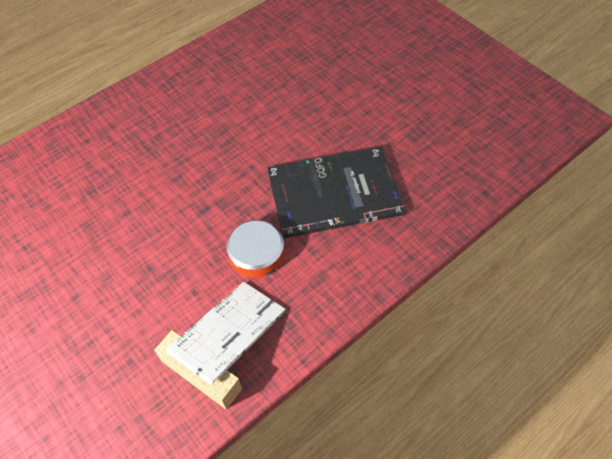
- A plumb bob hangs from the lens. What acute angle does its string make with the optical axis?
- approx. 32 degrees
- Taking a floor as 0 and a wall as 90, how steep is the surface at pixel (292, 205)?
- approx. 0 degrees
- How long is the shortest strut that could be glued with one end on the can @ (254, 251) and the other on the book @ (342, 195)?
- approx. 0.6 cm
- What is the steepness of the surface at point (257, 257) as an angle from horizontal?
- approx. 0 degrees
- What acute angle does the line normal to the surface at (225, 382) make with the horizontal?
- approx. 90 degrees
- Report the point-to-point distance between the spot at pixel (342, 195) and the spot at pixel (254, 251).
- approx. 17.8 cm
